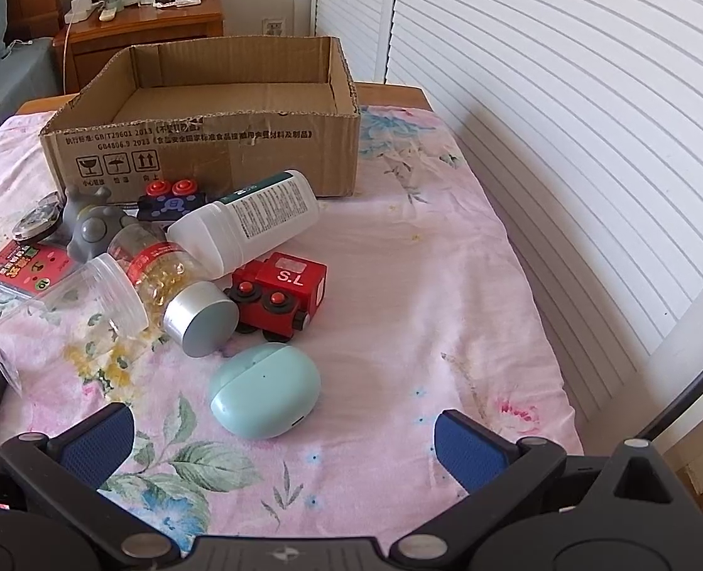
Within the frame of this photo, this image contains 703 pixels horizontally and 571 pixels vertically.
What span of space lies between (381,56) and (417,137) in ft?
1.756

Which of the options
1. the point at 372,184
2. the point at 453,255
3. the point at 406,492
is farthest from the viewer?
the point at 372,184

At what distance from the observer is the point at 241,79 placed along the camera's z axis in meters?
0.523

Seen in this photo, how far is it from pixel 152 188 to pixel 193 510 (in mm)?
239

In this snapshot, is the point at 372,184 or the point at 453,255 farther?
the point at 372,184

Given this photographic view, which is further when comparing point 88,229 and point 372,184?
point 372,184

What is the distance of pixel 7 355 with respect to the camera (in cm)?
24.2

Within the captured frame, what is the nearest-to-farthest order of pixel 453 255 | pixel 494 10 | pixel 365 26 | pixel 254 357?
pixel 254 357 → pixel 453 255 → pixel 494 10 → pixel 365 26

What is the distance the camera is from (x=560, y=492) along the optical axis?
0.081m

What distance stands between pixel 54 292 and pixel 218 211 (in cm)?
13.4

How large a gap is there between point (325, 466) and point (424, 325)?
0.114 meters

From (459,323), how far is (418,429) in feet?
0.267

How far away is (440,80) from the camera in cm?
70.0

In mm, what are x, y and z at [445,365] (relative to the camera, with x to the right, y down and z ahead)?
(57, 47, 274)

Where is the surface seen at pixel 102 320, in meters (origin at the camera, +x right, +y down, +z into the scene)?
(-0.160, 0.022, 0.271)

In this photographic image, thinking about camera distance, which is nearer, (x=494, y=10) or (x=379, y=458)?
(x=379, y=458)

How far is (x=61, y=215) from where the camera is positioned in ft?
1.029

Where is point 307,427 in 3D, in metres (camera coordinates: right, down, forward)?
(-0.022, 0.075, 0.239)

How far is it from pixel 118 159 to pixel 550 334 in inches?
19.66

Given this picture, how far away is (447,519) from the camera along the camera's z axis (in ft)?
0.209

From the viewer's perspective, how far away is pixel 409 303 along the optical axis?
0.309 metres

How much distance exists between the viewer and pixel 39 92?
3.004 ft

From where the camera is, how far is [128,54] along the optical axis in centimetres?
46.3
